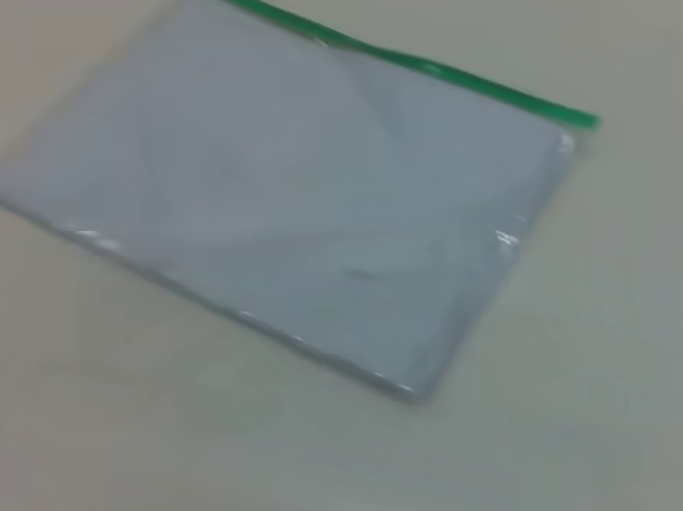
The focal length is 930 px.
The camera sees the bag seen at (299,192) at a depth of 586 millimeters.
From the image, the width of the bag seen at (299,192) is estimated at 309 millimeters.
